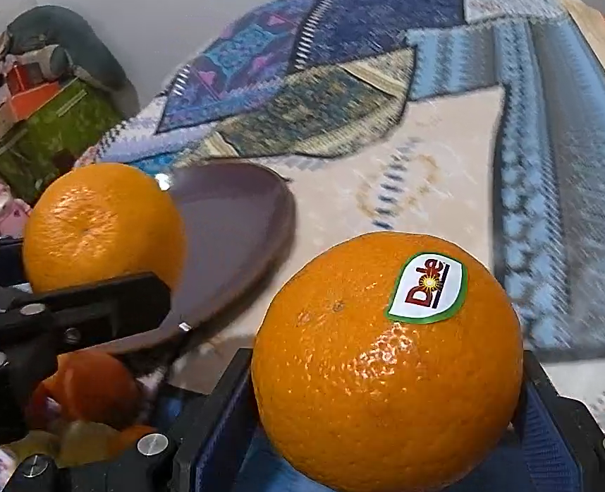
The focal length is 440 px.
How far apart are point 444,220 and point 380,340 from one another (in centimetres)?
14.4

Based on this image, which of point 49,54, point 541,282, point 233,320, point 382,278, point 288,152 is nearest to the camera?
point 382,278

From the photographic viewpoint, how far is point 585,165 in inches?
6.94

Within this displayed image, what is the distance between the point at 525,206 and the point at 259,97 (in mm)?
398

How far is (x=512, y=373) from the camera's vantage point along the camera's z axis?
0.086 m

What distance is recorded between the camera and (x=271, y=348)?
0.097 metres

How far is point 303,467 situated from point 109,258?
0.289 ft

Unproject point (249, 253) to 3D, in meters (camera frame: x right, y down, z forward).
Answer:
(-0.034, 0.005, 0.275)

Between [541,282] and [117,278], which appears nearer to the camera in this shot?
[117,278]

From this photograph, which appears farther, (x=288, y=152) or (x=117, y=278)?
(x=288, y=152)

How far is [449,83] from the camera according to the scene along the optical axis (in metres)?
0.365

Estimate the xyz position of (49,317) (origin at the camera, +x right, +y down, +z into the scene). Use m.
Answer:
(-0.070, 0.018, 0.103)

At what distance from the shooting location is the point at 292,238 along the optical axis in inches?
10.79

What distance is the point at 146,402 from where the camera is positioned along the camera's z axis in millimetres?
219

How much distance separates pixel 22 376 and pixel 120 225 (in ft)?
0.210

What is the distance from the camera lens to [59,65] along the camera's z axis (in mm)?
1412

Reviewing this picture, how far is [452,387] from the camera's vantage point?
0.258 feet
